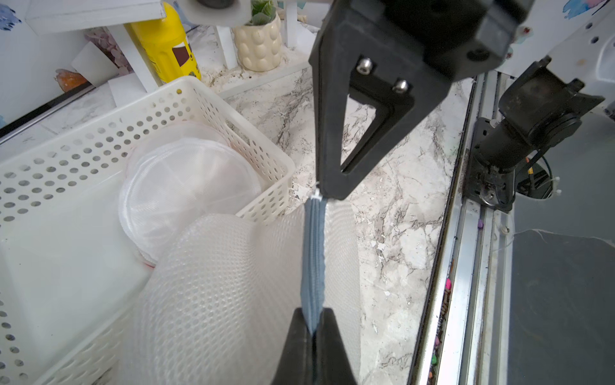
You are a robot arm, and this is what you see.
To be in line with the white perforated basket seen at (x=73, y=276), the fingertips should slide 291 mm to the left.
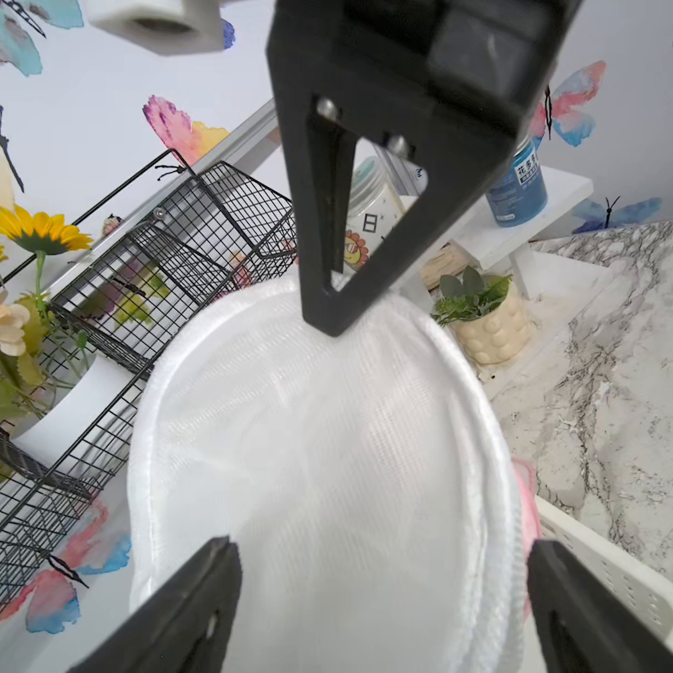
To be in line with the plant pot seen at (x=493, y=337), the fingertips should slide 147 mm to the right.
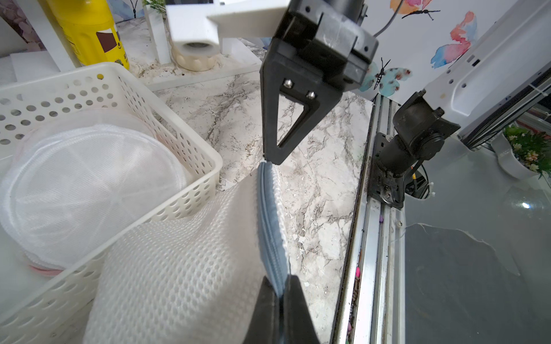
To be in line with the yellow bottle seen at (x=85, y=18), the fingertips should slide 290 mm to the left.
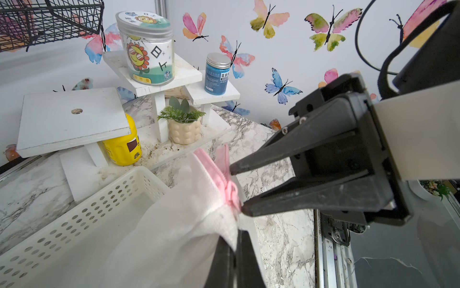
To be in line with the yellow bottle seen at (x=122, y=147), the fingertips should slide 253 mm to the left.
